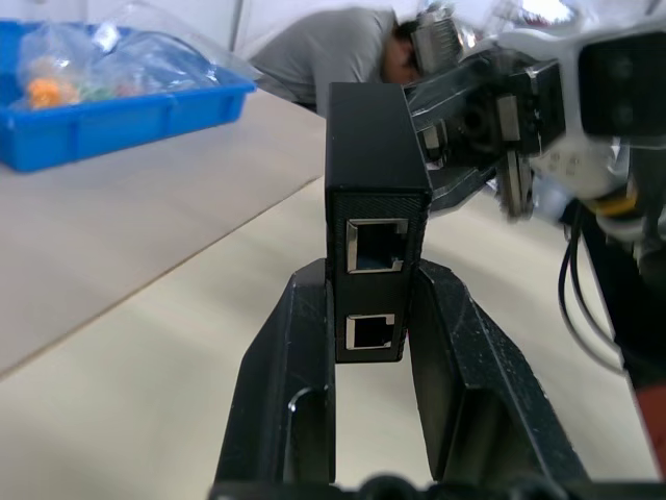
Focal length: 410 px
1. How far does point 535,95 lie from the point of view of this shot in millimetres? Roughly is fine. Answer in a sentence.
Looking through the camera, point 535,95 is about 162 millimetres away.
2. What's the camera's distance to point 632,244 in millimetres? Roughly is fine. Answer in a sentence.
The distance between the camera and point 632,244 comes out to 312 millimetres.
3. Checking: how far is point 228,276 from my camera right now in millimetres? Roughly is fine. Answer in a sentence.
The image puts point 228,276 at a depth of 325 millimetres.
4. From the camera's point of view, which is nearer: point 28,374 or point 485,335? Answer in a sentence.
From the camera's viewpoint, the closer of point 28,374 and point 485,335 is point 485,335.
5. quick q: point 366,279 farther from cam than point 479,166? Yes or no?
No
